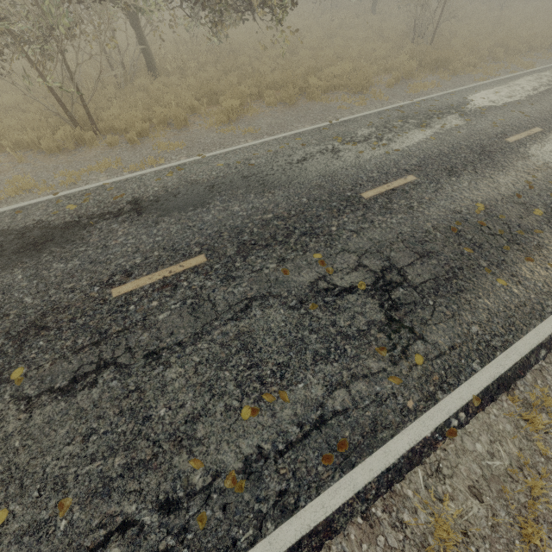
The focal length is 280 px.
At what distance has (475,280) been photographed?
4402 millimetres

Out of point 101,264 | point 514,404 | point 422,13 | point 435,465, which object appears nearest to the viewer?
point 435,465

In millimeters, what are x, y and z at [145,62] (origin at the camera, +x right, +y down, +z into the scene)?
(-5626, -9191, 11883)

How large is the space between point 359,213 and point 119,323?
14.9 ft

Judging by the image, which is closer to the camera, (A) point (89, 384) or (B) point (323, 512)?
(B) point (323, 512)

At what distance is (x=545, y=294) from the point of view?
427 centimetres

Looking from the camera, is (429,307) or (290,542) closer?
(290,542)

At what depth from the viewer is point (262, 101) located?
10203 millimetres

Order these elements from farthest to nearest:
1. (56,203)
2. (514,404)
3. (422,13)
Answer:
(422,13) → (56,203) → (514,404)

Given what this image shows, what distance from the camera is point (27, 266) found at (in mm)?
4613

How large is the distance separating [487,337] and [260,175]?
17.3 feet

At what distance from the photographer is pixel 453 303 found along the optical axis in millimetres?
4137

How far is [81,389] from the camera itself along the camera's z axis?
3.32 metres

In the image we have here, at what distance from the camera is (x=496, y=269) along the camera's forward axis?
4.55 meters

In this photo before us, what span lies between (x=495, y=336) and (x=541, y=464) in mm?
1467

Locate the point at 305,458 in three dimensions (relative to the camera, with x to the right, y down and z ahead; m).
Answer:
(0.32, 1.94, 2.93)

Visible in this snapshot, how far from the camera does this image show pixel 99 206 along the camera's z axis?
18.8ft

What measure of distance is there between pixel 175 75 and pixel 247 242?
37.0 ft

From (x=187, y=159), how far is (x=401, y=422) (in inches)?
283

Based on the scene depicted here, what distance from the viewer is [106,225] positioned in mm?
5297

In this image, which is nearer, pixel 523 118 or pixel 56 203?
pixel 56 203

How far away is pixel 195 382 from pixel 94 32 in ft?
30.6

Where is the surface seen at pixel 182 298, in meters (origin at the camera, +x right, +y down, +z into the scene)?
(-1.41, 0.34, 4.15)
